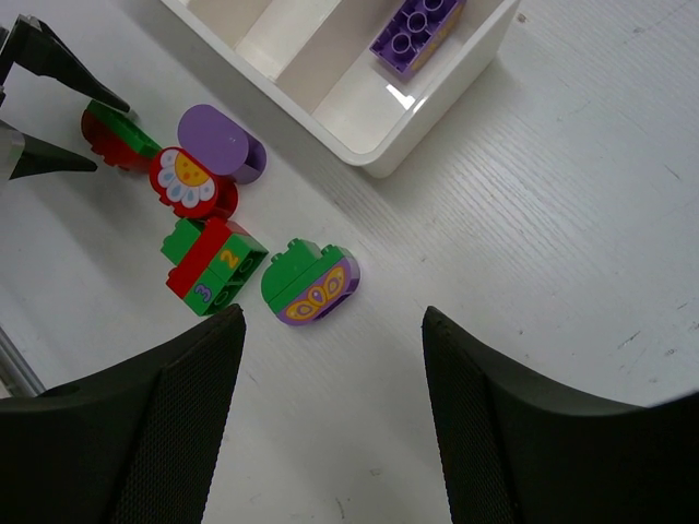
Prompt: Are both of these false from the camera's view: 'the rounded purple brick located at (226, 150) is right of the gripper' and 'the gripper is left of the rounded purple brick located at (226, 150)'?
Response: Yes

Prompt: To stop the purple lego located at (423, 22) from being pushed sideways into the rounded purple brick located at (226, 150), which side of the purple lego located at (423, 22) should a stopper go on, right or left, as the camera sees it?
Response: Left

